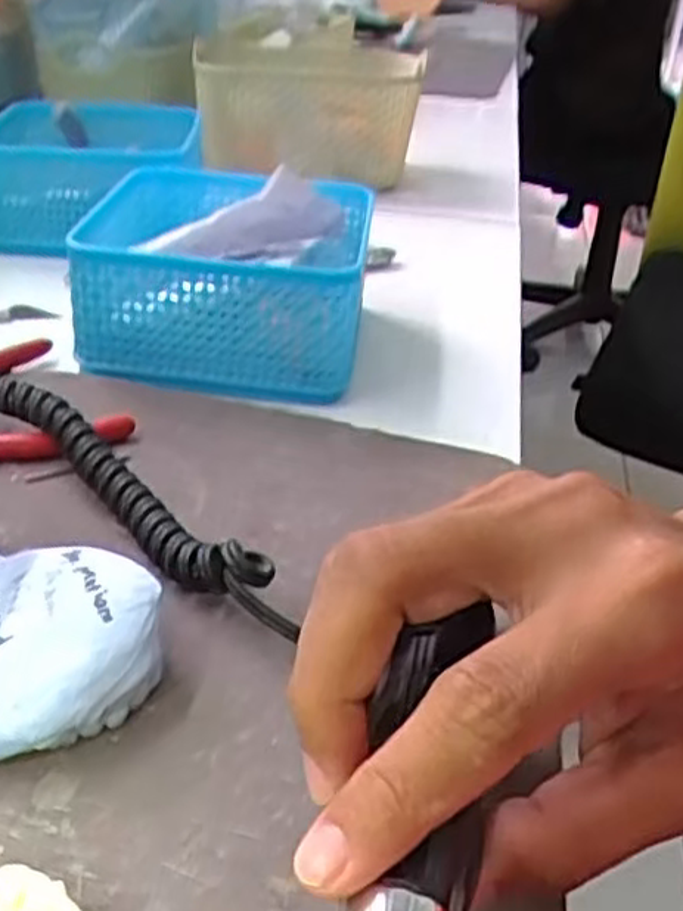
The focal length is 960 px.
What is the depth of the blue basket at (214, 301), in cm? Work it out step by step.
Edge pixels: (68, 284), (364, 284)
Physical size ≈ 14.3 cm
Size in pixels = 364 - 68 = 296 px
Distance = focal length · physical size / size in pixels = 960 · 14.3 / 296 = 46.4 cm
